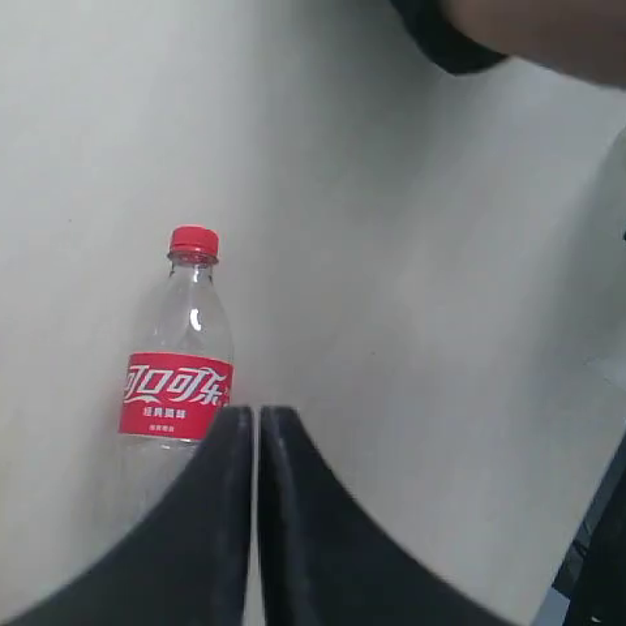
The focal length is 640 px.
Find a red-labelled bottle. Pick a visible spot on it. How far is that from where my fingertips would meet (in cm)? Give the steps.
Where the fingertips would meet: pixel (264, 455), depth ≈ 12.0 cm
Red-labelled bottle: pixel (178, 384), depth ≈ 35.1 cm
Forward = object depth - fingertip depth = 35.1 - 12.0 = 23.1 cm
Right of the fingertips ≈ -4.4 cm
Down from the fingertips ≈ 2.3 cm
Straight-line distance = √(forward² + right² + down²) = √(23.1² + (-4.4)² + 2.3²) = 23.6 cm
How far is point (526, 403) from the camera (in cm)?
43.7
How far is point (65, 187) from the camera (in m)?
0.44
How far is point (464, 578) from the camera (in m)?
0.41
